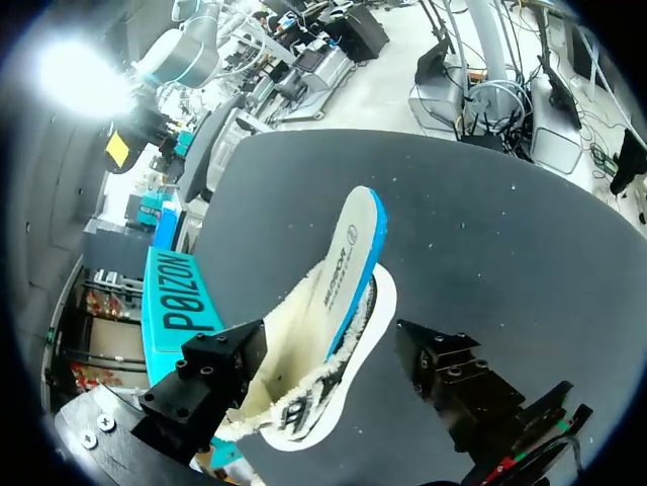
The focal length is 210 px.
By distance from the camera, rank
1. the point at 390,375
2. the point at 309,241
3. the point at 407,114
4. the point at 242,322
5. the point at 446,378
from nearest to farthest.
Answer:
the point at 446,378
the point at 390,375
the point at 309,241
the point at 242,322
the point at 407,114

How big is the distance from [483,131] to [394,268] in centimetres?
92.4

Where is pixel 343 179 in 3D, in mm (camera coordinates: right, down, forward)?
(17, -87, 257)

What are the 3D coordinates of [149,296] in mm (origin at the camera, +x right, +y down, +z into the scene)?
(-359, 93, 303)

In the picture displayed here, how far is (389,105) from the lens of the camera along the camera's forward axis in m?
1.14

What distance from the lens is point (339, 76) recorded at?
1.41m

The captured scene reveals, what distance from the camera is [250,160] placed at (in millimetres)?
457

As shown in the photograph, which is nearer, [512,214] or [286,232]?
[512,214]

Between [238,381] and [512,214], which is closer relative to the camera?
[238,381]

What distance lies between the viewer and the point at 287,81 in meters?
1.61

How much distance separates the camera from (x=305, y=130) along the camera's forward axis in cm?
34.2

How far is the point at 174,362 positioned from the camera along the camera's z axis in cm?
24.2

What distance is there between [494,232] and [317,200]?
212 mm

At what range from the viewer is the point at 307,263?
26.3cm

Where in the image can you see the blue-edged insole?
(357, 247)

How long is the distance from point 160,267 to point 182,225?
0.84 metres

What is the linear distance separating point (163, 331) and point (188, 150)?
2.46 m

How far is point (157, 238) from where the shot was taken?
1.05 meters
